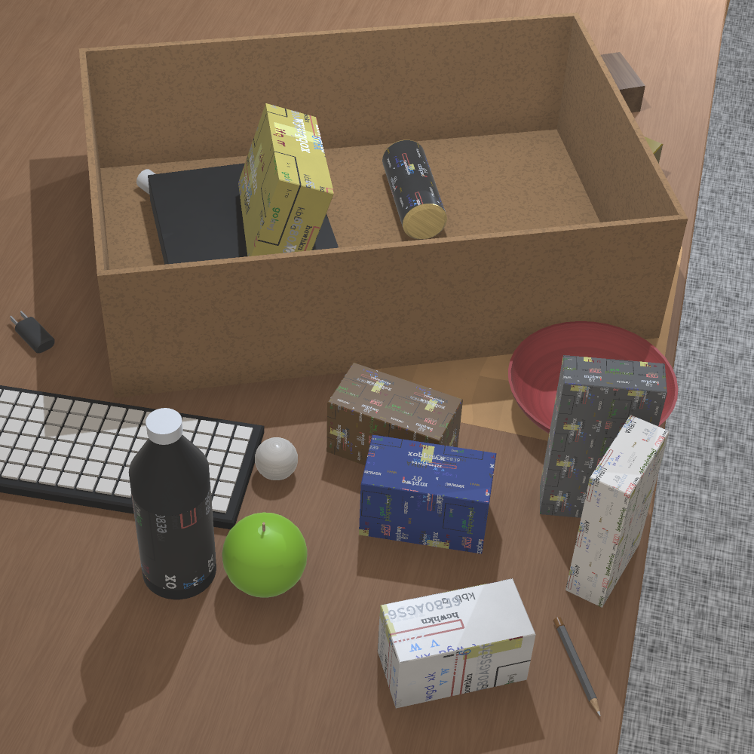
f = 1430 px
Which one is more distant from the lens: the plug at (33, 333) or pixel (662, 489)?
Pixel (662, 489).
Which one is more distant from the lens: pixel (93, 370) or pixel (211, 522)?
Pixel (93, 370).
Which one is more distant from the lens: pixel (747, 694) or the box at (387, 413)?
Pixel (747, 694).
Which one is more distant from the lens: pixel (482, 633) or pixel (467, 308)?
Pixel (467, 308).
